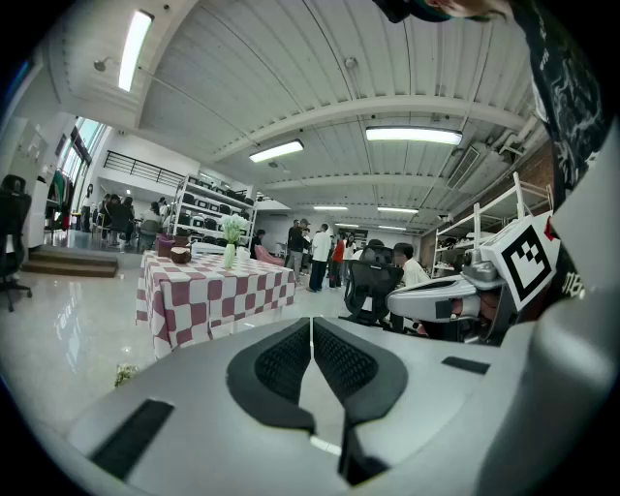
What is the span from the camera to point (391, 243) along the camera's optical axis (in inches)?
214.01

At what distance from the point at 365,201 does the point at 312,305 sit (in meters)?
4.047

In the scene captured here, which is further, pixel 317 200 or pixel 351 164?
pixel 317 200

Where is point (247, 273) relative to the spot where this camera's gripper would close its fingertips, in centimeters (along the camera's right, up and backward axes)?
(-30.6, -7.3, -56.0)

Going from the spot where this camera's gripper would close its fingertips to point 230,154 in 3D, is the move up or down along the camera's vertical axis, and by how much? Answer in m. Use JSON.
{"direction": "up", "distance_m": 2.071}

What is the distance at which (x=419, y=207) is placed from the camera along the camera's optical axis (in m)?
4.066

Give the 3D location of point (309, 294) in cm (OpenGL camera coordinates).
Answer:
(0.4, -99.1, -302.9)

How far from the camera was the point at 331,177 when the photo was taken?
349.1 centimetres

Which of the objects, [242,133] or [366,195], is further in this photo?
[366,195]

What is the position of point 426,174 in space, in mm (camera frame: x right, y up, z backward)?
(2536, 1575, -2473)

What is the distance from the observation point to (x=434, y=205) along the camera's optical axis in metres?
3.705

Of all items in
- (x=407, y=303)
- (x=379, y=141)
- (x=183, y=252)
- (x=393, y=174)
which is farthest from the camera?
(x=393, y=174)

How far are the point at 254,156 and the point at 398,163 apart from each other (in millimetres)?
2820

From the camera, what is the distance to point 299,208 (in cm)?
557.2

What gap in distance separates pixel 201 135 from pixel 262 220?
14.053 ft

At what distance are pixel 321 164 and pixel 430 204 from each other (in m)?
3.633

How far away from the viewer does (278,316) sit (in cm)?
98.2

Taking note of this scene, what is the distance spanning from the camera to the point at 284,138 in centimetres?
230.3

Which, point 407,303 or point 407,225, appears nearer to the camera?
point 407,303

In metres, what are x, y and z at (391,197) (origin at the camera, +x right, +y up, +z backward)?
(2.534, 1.552, -4.025)

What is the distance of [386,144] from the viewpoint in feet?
6.661

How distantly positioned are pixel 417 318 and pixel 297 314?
208.3 cm

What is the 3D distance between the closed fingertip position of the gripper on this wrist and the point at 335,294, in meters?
3.269

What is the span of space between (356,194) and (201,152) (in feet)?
14.387

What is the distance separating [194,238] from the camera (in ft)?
8.549

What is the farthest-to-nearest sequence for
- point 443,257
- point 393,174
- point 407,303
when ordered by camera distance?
point 443,257
point 393,174
point 407,303

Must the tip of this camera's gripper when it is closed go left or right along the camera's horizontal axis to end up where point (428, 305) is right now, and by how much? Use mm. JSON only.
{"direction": "right", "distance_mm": 115}
